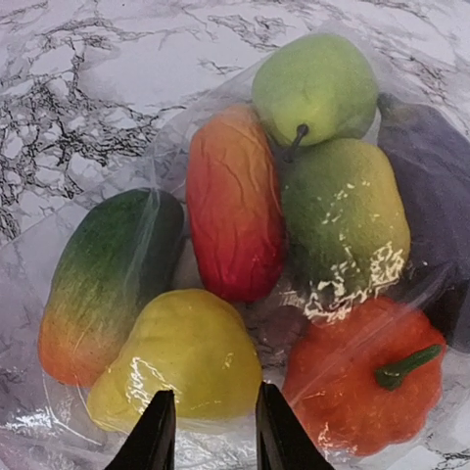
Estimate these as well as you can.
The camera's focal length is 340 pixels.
The orange-red pepper @ <362, 389> is located 7 centimeters from the end effector's fingertips.
